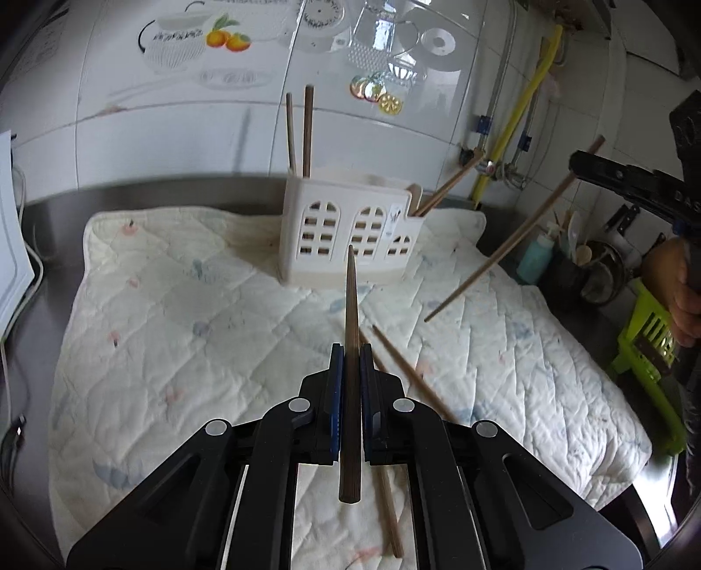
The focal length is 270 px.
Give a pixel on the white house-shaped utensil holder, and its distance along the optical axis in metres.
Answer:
(351, 228), 0.323 metres

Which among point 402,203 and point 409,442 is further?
point 402,203

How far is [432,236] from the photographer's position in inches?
21.11

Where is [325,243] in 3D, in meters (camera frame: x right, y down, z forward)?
(-0.034, -0.049, 0.326)

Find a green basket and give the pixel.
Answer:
(649, 338)

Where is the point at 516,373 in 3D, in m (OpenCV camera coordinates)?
(0.215, 0.118, 0.295)

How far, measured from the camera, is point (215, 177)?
1.074ft

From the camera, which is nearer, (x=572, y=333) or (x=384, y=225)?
(x=384, y=225)

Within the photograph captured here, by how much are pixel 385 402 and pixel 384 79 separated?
44.9cm

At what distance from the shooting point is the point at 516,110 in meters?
0.403

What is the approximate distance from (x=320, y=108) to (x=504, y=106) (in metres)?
0.424

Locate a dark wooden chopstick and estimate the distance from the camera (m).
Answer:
(351, 298), 0.163 m

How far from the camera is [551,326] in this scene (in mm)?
403

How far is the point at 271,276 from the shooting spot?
353mm

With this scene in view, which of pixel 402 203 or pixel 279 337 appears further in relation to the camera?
pixel 402 203

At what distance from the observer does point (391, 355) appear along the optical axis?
0.285 meters

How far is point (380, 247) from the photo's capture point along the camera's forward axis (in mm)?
359

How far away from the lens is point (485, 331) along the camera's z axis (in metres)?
0.356

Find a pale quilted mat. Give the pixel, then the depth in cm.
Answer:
[175,307], 26.2 cm

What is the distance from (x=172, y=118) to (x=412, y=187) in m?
0.371

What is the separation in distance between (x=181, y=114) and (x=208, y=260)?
8.57 inches
